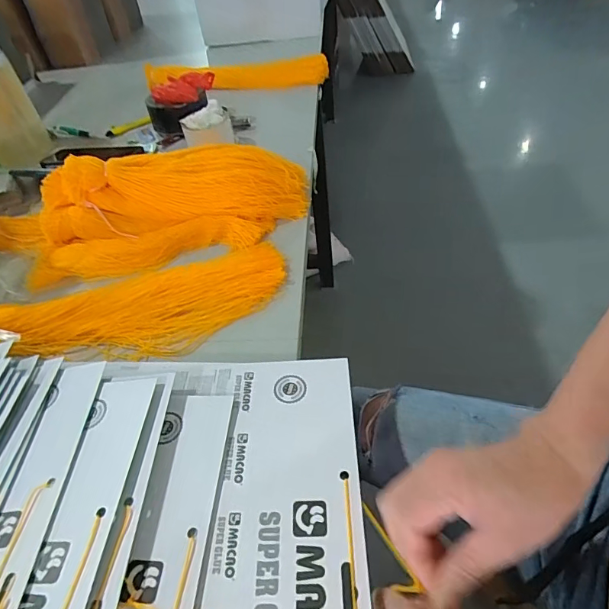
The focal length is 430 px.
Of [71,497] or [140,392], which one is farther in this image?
[140,392]

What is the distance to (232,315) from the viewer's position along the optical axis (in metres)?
0.484

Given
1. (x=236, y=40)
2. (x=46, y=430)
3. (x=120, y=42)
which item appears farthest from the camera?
(x=120, y=42)

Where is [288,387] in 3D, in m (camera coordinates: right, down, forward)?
(-0.014, 0.073, 0.379)

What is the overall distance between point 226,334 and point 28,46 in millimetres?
1185

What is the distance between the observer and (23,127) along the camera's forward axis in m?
0.798

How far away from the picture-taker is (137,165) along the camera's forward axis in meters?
0.581

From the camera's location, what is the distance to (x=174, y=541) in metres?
0.295

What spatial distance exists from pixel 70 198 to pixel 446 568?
59.3 cm

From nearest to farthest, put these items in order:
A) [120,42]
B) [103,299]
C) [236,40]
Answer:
1. [103,299]
2. [236,40]
3. [120,42]

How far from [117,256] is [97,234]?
65 millimetres

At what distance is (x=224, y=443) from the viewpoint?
34.4 centimetres

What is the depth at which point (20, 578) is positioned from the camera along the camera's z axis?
0.273 meters

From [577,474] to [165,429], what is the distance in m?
0.295

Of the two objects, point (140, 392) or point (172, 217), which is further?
point (172, 217)

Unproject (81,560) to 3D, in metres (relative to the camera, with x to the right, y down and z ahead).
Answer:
(-0.143, 0.164, 0.276)

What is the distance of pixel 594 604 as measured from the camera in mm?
337

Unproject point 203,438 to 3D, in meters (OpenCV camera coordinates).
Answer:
(-0.081, 0.107, 0.345)

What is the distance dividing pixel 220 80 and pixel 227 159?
441 mm

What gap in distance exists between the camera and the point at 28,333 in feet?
1.564

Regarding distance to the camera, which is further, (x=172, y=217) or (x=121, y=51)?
(x=121, y=51)

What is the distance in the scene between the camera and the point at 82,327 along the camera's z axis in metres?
0.483

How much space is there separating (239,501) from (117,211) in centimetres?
43.6
